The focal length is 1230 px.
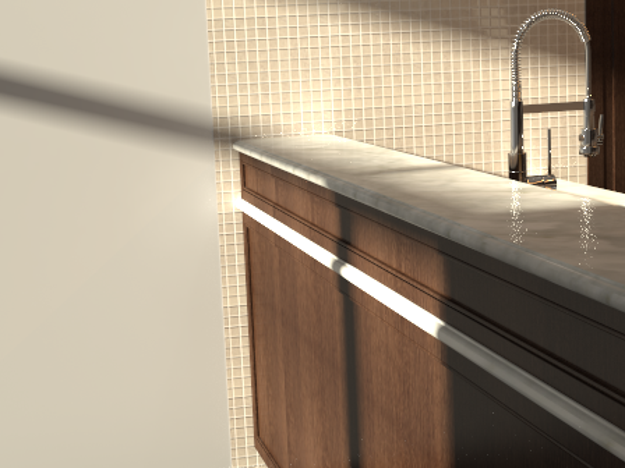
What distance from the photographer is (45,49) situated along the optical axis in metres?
3.64

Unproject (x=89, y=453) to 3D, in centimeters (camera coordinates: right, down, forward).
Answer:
(-70, 69, 386)

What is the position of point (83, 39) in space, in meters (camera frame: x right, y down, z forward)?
(-0.69, -0.58, 3.67)

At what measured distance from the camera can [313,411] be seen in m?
3.17

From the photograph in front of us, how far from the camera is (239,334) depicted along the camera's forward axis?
3.92 metres

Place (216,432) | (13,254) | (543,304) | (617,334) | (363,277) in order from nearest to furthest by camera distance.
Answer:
(617,334)
(543,304)
(363,277)
(13,254)
(216,432)

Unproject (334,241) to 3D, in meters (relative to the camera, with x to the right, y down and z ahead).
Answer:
(0.05, 0.02, 2.79)

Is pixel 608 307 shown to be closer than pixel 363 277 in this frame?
Yes

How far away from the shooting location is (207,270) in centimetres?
387

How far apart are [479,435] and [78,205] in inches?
79.6

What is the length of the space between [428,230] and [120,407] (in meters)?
2.00

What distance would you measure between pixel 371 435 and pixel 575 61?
6.17 feet

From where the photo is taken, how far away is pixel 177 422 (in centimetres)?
391

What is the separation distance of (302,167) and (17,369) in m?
1.31

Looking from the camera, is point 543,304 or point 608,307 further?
point 543,304

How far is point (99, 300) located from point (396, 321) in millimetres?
1638

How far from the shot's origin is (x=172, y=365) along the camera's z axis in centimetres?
388

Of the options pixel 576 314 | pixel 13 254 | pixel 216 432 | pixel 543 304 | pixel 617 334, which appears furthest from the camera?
pixel 216 432

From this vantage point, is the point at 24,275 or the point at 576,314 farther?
the point at 24,275

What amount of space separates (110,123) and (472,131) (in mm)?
1166

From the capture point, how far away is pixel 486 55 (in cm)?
399

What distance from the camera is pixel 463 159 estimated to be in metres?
4.02

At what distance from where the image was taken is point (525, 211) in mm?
2094
